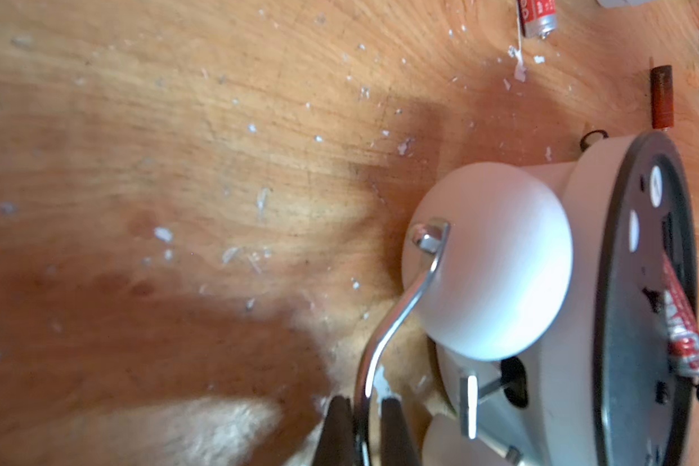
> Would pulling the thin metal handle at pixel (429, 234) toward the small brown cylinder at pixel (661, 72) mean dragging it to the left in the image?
No.
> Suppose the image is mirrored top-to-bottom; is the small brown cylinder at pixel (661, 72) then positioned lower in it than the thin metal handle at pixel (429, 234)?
Yes.
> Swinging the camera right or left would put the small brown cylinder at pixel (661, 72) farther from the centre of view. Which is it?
Left.
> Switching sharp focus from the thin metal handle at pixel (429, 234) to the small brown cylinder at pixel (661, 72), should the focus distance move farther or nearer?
Farther.
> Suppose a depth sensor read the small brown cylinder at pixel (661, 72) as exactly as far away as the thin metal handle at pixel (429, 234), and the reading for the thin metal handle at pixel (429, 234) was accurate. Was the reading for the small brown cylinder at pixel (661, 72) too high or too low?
Too low.
